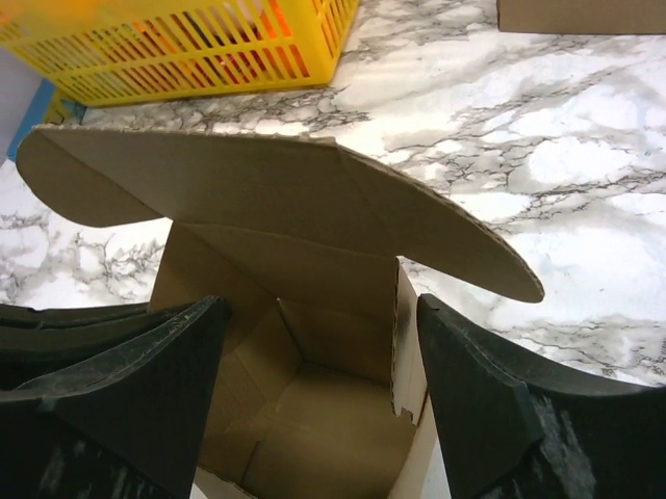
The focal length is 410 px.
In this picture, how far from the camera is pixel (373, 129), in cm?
Around 37.0 centimeters
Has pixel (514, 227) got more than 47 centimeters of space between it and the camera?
No
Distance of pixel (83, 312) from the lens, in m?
Around 0.169 meters
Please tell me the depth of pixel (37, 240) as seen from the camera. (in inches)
Around 18.4 inches
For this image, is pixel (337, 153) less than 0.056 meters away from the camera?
No
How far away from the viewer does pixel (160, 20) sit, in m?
Around 0.380 meters
